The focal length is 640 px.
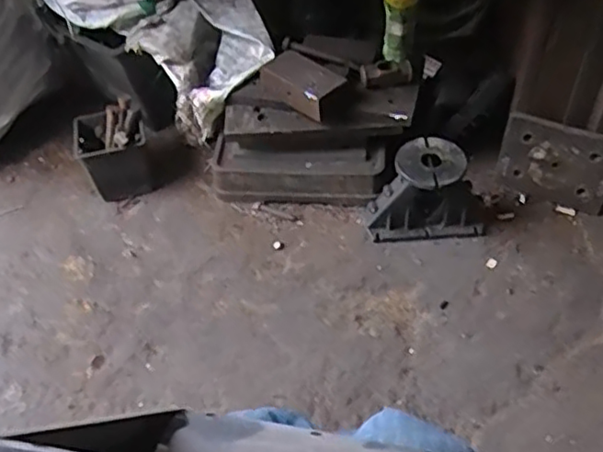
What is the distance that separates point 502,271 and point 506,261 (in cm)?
2.4

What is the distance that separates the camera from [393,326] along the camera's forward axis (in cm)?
105.6

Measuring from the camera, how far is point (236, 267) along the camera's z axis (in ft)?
3.774

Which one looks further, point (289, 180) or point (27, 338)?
point (289, 180)

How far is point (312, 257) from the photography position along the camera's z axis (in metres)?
1.145

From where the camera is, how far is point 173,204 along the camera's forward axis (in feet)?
4.181

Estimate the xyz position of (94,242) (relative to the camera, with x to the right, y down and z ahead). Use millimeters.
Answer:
(-388, 32, 1216)

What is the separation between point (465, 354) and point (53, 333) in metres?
0.689

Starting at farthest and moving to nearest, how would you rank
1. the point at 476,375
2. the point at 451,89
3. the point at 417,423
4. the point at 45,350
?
the point at 451,89 > the point at 45,350 > the point at 476,375 > the point at 417,423

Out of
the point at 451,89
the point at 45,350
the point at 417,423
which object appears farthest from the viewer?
the point at 451,89

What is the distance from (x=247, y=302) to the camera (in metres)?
1.103

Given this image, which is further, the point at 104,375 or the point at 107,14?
the point at 107,14

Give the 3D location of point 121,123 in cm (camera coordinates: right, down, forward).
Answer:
(-34.7, -19.8, 125.4)

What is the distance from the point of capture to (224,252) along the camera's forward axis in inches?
46.38

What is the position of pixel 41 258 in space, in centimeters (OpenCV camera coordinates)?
(-47.4, 6.0, 118.9)

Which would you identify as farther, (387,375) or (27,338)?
(27,338)

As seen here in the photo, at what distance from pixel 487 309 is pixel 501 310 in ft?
0.074

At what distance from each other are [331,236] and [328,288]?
118 mm

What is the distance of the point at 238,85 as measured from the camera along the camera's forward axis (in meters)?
1.228

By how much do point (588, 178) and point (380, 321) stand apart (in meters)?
0.464

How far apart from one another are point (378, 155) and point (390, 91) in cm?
12.2

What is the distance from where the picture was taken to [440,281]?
1.096m

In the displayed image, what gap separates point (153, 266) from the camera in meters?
1.166
